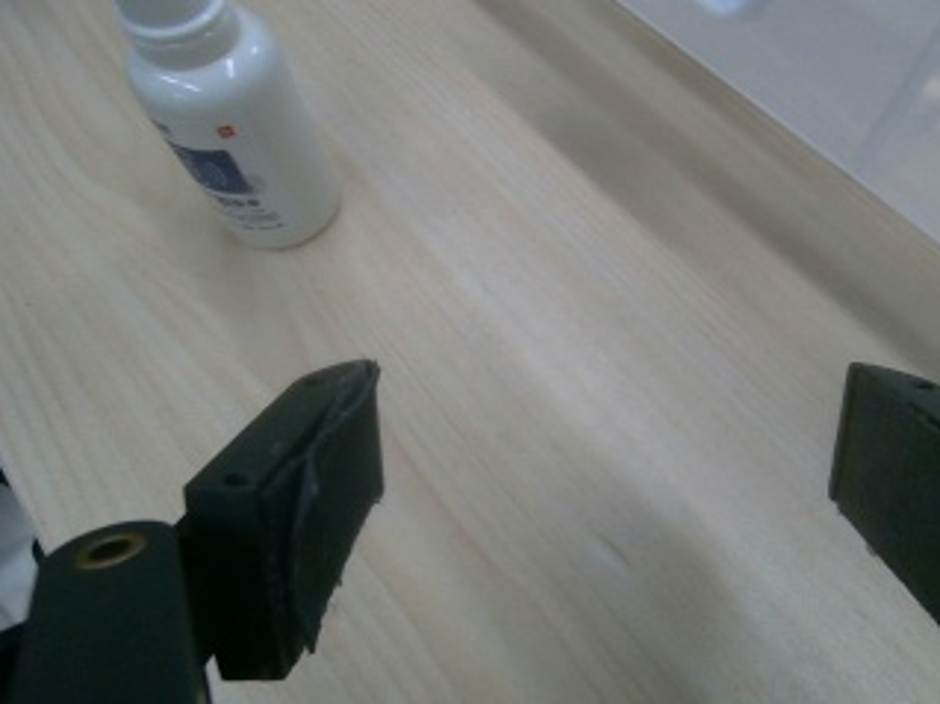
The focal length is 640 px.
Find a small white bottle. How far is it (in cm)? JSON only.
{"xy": [207, 66], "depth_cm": 12.4}
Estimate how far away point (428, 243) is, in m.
0.172
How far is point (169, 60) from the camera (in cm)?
12.2
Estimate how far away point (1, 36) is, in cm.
20.3
